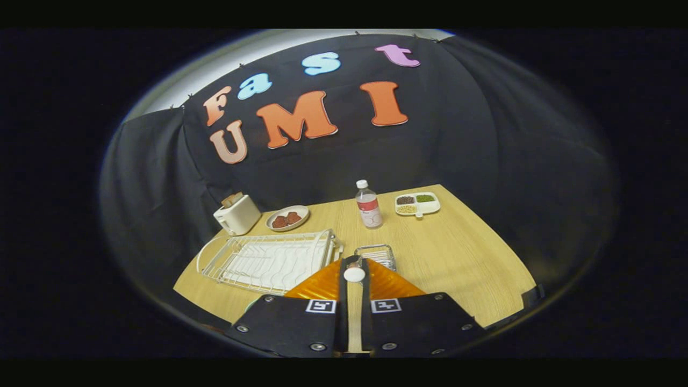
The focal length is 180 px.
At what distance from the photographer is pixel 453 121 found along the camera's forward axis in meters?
0.581

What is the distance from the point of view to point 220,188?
0.905m

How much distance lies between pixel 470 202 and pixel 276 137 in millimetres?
1004

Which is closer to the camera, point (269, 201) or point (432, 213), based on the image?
point (432, 213)

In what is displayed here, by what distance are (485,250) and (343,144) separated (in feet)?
2.174

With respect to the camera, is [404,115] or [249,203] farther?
[249,203]

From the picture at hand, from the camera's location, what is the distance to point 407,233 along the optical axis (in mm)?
483

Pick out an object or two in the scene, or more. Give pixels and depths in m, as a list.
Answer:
- orange plate (317, 287): 0.097 m
- spoon (354, 274): 0.113 m

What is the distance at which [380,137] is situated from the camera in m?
0.664

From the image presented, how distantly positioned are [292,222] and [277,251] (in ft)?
0.557

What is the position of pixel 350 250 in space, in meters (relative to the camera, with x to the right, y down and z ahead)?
(0.006, 0.160, 0.476)

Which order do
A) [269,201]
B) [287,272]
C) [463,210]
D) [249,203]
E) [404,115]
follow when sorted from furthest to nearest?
[269,201]
[249,203]
[404,115]
[463,210]
[287,272]

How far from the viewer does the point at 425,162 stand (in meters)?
0.683

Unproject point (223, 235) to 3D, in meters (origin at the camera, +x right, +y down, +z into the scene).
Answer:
(-0.628, 0.202, 0.705)

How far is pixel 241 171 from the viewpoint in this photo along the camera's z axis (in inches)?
32.21

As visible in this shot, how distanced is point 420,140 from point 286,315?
0.751m

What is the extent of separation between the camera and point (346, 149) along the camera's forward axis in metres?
0.705

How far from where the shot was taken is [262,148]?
0.744 metres
